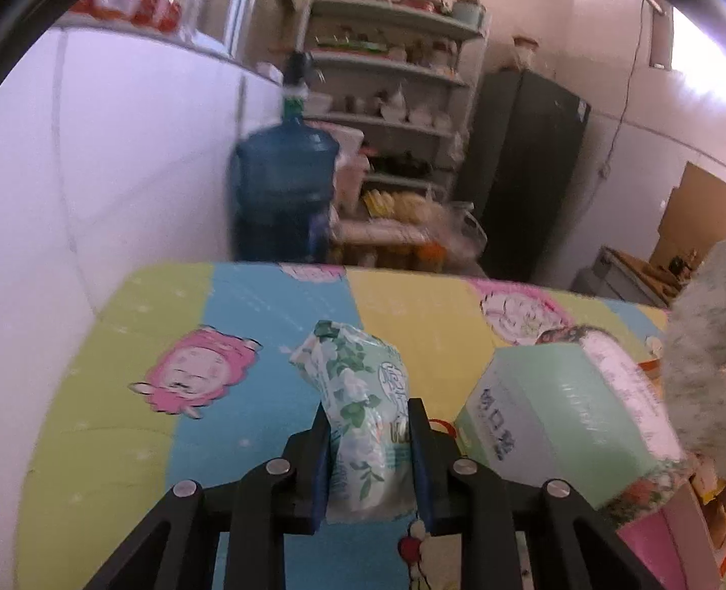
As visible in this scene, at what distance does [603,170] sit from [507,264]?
97.2 centimetres

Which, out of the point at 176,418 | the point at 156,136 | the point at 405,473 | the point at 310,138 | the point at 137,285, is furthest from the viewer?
the point at 310,138

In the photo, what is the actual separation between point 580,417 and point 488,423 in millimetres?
48

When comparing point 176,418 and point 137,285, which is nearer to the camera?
point 176,418

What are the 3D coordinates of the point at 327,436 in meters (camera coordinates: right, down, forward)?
(-0.011, 0.044, 0.089)

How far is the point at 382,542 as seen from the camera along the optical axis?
0.11 meters

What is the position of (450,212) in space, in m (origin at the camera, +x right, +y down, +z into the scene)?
(0.292, -0.285, 1.002)

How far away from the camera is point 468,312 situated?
0.904 ft

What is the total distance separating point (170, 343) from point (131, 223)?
178 millimetres

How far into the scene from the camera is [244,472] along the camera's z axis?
0.13 metres

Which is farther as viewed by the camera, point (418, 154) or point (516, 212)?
point (418, 154)

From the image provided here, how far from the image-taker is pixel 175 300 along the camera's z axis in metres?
0.23

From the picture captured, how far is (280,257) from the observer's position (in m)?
0.81

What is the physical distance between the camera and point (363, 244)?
2.756ft

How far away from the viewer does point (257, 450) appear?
0.14m

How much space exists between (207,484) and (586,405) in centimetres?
18.9

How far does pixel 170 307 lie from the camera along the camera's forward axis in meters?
0.23

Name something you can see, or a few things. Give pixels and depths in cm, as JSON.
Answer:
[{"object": "tissue pack", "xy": [363, 403], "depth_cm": 9.1}, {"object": "green tissue box", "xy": [554, 419], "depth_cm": 10.3}]
